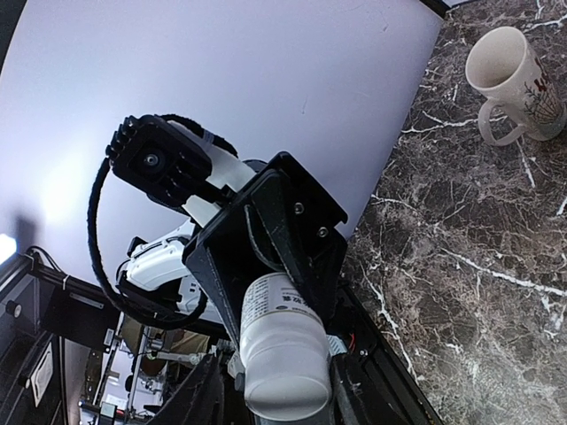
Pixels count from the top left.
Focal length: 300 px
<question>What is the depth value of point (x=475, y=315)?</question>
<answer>~323 mm.</answer>
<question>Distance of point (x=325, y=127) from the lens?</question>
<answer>~648 mm.</answer>
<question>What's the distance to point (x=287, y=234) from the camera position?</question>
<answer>~138 mm.</answer>
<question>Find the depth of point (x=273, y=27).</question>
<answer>~562 mm.</answer>
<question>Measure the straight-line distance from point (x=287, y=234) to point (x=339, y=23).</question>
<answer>~634 mm.</answer>
